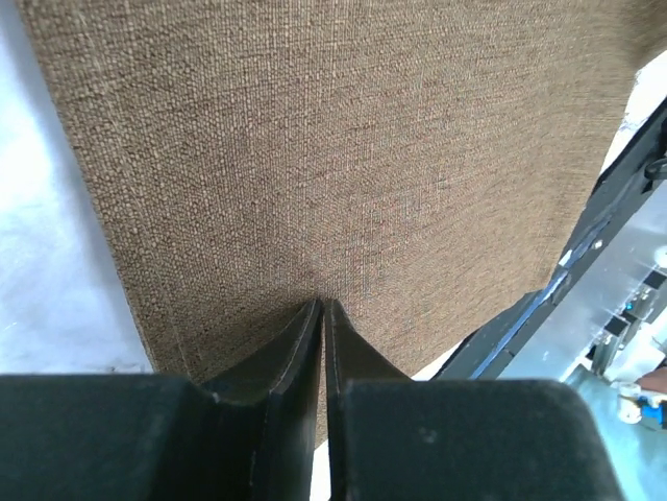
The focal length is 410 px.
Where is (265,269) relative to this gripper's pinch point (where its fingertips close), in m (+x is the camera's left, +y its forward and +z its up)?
(0.015, -0.028, 0.014)

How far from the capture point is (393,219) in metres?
0.15

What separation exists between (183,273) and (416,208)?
8.7cm

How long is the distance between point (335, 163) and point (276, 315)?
0.05 meters

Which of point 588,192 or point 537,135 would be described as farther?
point 588,192

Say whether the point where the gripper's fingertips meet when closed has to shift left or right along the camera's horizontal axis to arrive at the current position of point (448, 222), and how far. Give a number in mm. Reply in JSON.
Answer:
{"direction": "right", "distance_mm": 54}

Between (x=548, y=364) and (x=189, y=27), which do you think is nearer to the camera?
(x=189, y=27)

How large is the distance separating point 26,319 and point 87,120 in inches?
1.86

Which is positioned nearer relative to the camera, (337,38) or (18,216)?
(18,216)

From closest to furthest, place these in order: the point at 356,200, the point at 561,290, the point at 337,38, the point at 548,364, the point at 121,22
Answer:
the point at 121,22
the point at 337,38
the point at 356,200
the point at 561,290
the point at 548,364

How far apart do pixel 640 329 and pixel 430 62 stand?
3.341ft

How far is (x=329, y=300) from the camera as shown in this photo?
0.14m

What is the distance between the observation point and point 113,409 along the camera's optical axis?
0.03 m

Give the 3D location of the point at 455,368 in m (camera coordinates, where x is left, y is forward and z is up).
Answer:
(-0.091, 0.309, -0.086)

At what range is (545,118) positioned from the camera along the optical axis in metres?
0.18

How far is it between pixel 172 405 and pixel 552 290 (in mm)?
378

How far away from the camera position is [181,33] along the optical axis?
8.0 centimetres

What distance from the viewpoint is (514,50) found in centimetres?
14.4

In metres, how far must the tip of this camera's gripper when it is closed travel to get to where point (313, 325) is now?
0.03

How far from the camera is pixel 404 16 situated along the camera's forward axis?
0.361ft

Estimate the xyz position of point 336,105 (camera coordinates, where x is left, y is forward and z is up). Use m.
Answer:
(0.000, 0.110, 0.040)

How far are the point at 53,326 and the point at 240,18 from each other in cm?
8.1

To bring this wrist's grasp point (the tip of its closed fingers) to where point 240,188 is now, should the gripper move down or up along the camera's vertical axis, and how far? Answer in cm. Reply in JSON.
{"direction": "up", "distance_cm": 3.6}

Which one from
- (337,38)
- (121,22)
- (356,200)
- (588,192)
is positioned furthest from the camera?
(588,192)

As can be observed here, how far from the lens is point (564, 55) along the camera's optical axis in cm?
16.6

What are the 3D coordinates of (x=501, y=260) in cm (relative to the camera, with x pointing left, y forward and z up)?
(-9.0, 22.1, -0.3)

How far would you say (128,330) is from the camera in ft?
0.35
